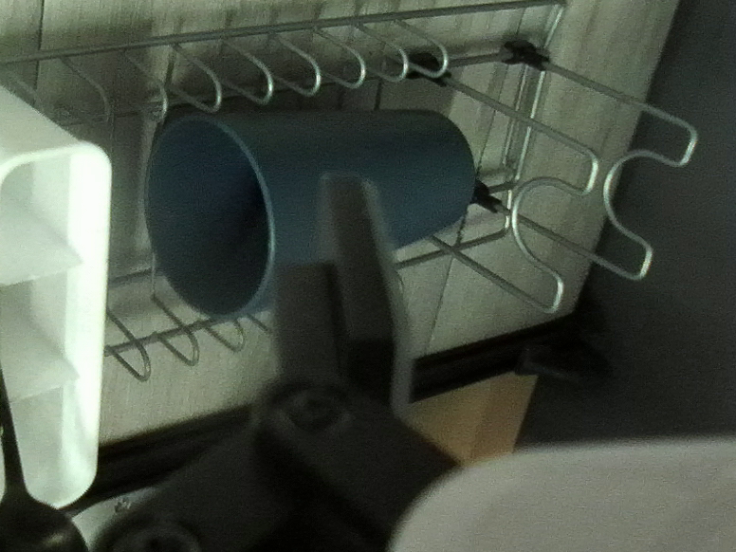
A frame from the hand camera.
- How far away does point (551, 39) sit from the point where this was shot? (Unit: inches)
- Around 24.9 inches.
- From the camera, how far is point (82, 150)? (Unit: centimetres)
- Around 32.9 centimetres.
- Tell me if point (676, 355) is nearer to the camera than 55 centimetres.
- Nope.
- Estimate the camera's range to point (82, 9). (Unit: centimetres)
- Around 41.5 centimetres.
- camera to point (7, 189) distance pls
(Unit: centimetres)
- Around 37.6 centimetres.
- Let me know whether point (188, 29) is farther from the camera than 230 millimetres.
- Yep.
